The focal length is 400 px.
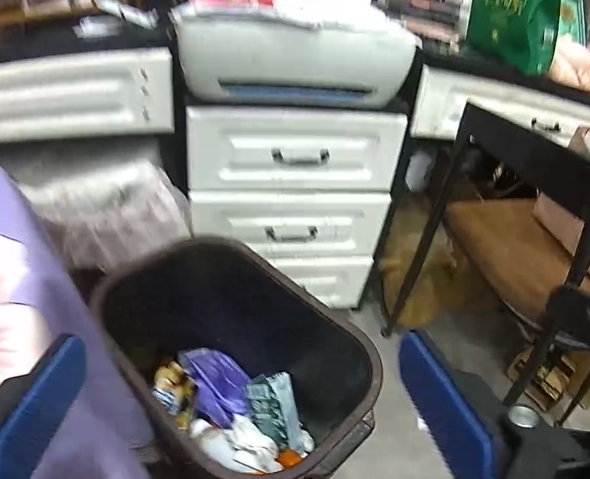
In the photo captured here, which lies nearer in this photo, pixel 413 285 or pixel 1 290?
pixel 1 290

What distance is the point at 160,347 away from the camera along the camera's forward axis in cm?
54.8

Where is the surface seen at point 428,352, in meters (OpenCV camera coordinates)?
(0.037, 0.031, 0.104)

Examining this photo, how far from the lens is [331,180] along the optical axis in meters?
0.821

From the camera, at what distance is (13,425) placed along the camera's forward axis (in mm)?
64

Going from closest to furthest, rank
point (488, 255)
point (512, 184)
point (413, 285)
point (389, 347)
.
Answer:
point (488, 255), point (413, 285), point (389, 347), point (512, 184)

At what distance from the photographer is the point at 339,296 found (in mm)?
1042

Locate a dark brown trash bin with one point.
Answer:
(327, 345)

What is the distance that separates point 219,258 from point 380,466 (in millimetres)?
651

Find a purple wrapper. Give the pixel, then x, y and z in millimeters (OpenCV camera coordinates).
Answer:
(219, 375), at (-109, 203, 568)

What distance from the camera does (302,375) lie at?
0.504 metres

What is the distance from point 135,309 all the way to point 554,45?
965mm

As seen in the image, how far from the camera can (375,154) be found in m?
0.800

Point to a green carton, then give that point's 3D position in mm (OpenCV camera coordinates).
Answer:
(274,404), at (-22, 213, 488)

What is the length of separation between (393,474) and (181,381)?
571mm

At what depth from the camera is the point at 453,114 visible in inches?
31.06

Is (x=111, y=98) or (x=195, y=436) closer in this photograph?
(x=195, y=436)

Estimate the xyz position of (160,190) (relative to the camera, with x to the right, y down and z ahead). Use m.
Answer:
(-0.255, -0.094, 0.732)

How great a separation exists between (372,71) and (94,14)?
571mm

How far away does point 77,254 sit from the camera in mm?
752
